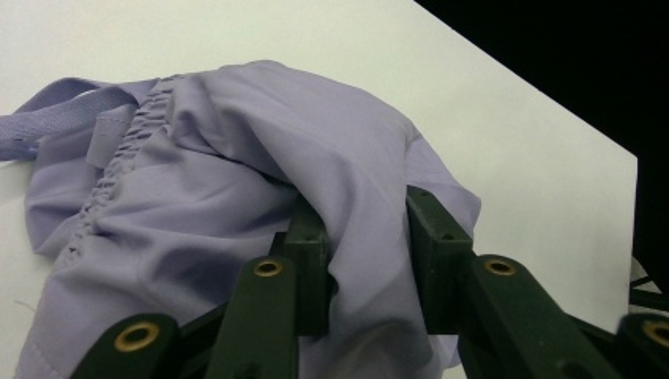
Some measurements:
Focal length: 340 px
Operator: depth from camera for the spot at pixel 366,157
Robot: approximately 9.6 cm
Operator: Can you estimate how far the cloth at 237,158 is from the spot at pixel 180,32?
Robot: approximately 19.5 cm
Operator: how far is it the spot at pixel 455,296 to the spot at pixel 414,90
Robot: approximately 25.9 cm
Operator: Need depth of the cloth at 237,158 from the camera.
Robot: approximately 10.0 cm
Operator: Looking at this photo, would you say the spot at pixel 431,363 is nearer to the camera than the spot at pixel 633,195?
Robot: yes
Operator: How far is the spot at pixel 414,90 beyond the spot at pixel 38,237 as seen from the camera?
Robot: approximately 17.3 cm
